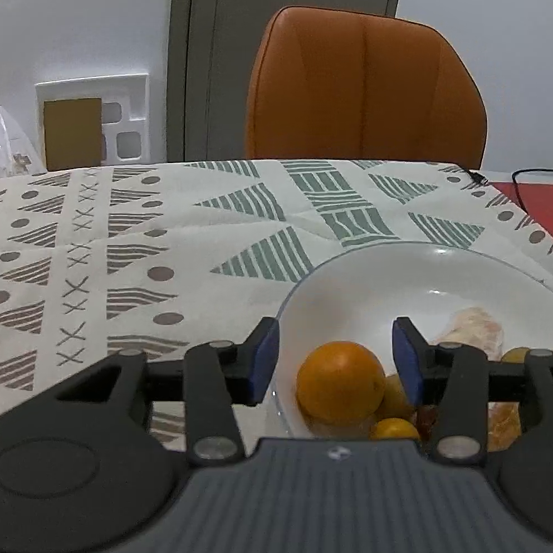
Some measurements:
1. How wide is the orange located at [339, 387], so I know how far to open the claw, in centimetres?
Probably around 3.9 cm.
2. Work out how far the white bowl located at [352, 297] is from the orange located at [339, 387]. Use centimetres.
Estimated: 9.2 cm.
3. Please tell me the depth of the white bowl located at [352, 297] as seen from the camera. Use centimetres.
Its depth is about 25.4 cm.
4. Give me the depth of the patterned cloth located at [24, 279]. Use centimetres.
Its depth is about 23.5 cm.
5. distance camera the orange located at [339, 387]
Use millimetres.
Close to 165 mm.
